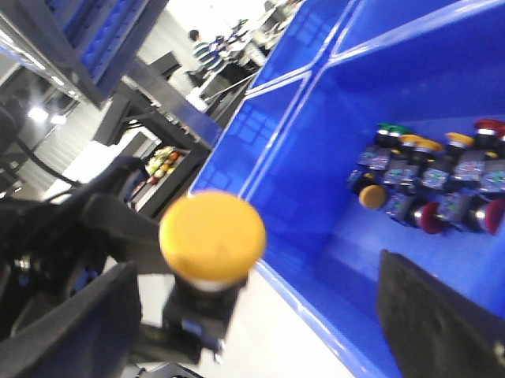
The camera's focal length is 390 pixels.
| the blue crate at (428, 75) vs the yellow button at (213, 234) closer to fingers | The yellow button. |
